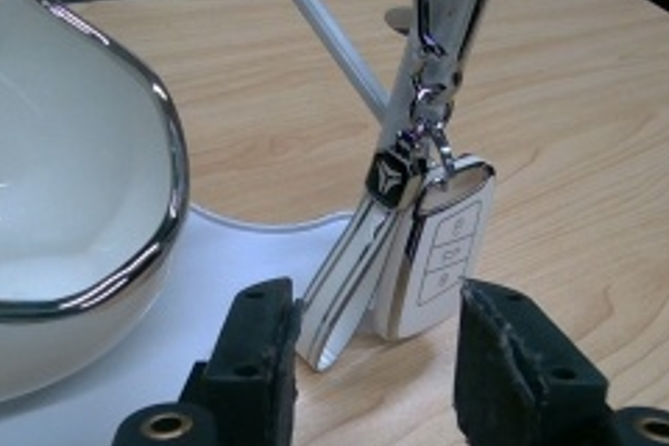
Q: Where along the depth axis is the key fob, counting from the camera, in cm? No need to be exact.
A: Around 21 cm
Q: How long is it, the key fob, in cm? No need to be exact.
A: Around 7 cm
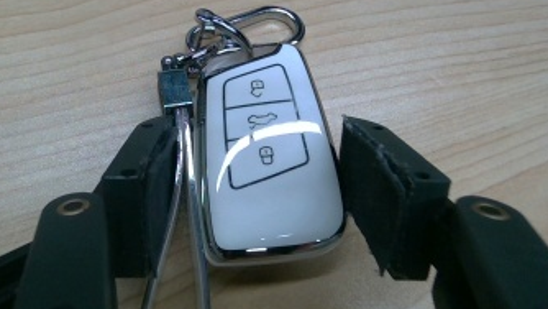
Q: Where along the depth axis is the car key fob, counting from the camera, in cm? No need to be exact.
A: Around 8 cm
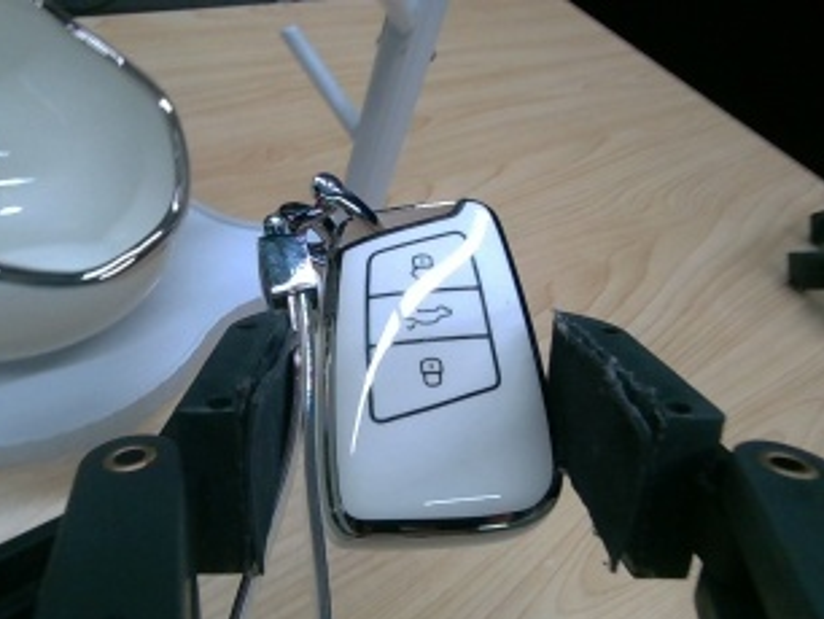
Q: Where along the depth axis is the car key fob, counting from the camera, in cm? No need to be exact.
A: Around 9 cm
